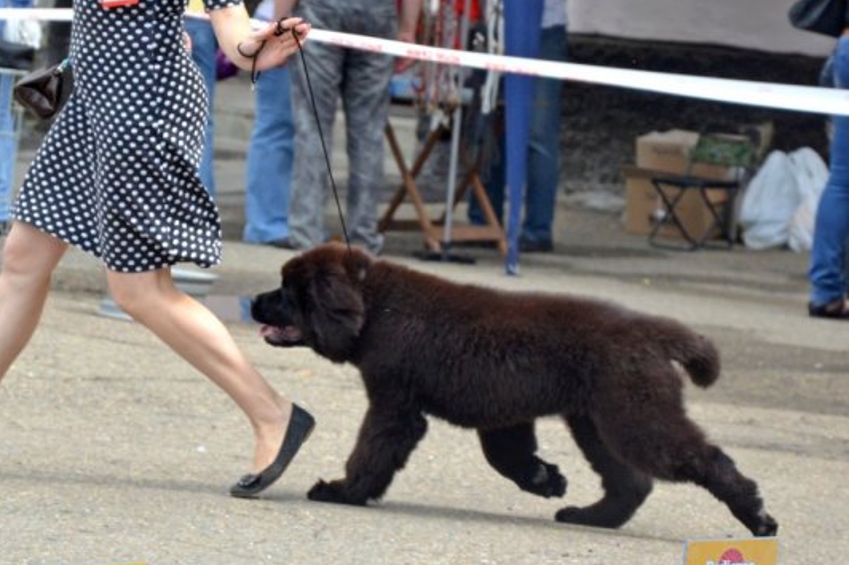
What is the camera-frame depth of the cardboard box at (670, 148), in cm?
2467.2
